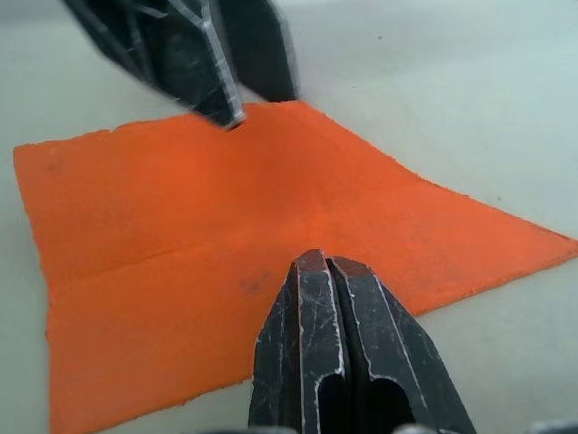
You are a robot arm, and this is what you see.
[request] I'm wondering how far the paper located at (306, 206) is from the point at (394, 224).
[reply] About 27 mm
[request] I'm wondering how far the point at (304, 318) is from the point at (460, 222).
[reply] About 71 mm
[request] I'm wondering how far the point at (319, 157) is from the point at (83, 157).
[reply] About 75 mm
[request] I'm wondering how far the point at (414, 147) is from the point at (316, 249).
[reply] About 58 mm
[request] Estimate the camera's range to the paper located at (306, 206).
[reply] About 118 mm
